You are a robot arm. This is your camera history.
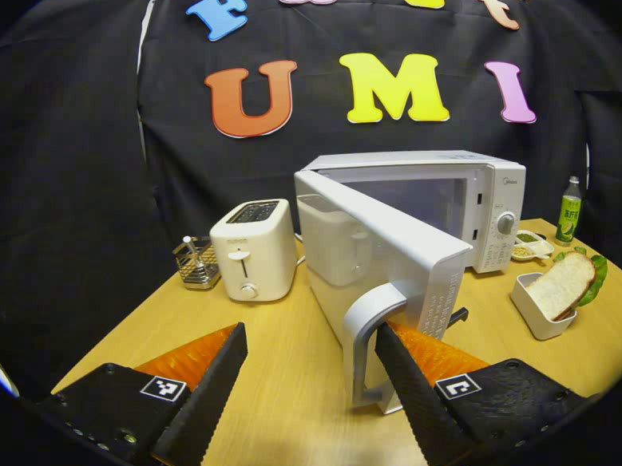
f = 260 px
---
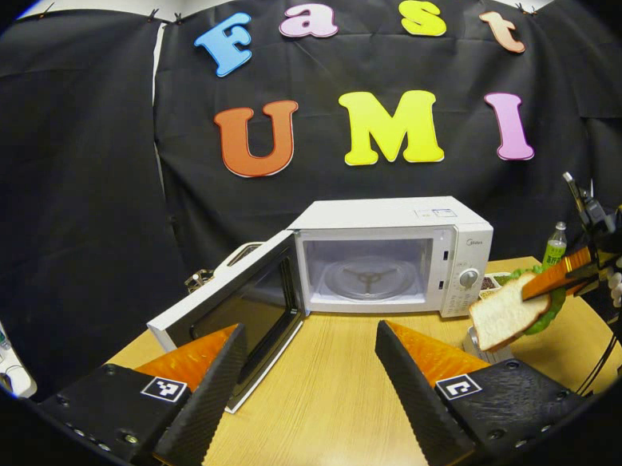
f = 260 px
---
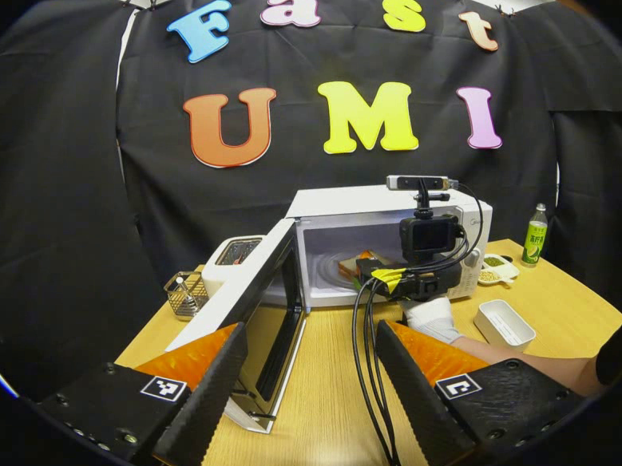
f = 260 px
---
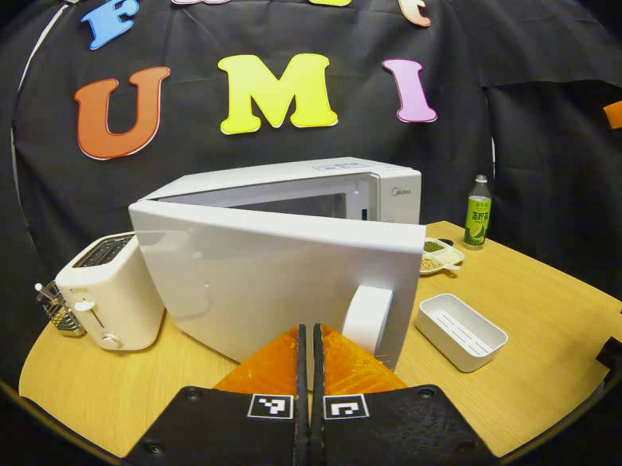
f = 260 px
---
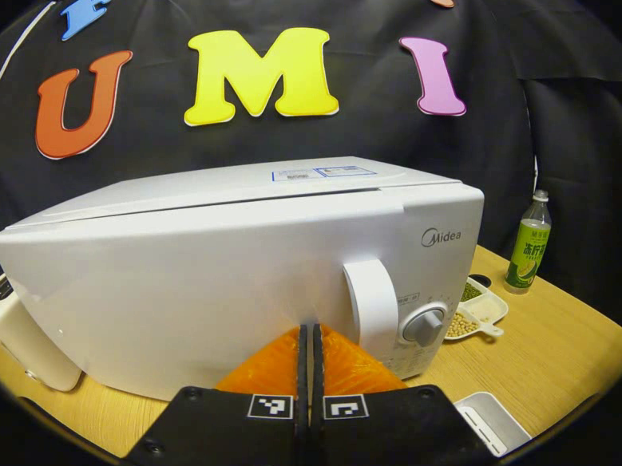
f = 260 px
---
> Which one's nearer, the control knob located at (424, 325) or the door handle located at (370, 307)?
Looks like the door handle.
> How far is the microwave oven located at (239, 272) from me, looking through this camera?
That's 0.120 m.
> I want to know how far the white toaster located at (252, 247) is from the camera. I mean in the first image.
I'd say 0.381 m.
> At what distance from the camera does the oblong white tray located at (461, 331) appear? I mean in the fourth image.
That's 0.300 m.
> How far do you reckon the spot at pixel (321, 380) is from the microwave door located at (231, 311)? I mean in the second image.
Close to 0.208 m.
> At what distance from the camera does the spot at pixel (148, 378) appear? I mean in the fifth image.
0.151 m.
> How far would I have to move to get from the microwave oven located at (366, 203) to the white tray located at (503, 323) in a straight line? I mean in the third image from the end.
They're about 0.396 m apart.
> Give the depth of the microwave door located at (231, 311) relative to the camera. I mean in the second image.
I'd estimate 0.305 m.
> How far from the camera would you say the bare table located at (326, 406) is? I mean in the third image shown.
0.278 m, roughly.
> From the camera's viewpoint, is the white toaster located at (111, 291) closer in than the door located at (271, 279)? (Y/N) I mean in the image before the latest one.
N
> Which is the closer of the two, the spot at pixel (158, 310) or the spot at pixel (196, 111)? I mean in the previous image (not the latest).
It looks like the spot at pixel (158, 310) is nearer.
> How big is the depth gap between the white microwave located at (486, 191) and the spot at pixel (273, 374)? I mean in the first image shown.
0.072 m more distance.
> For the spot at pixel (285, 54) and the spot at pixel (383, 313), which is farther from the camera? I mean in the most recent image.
The spot at pixel (285, 54) is the farther one.
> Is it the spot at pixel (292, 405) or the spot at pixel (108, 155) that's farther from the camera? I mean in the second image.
The spot at pixel (108, 155) is the more distant one.
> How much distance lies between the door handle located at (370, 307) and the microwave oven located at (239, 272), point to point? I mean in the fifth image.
0.067 m or so.
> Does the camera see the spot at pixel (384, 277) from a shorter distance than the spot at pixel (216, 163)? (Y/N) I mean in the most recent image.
Y
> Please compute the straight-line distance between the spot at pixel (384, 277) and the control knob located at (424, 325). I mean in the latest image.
Looks like 0.068 m.
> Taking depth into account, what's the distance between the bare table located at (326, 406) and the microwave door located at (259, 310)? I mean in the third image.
roughly 0.198 m
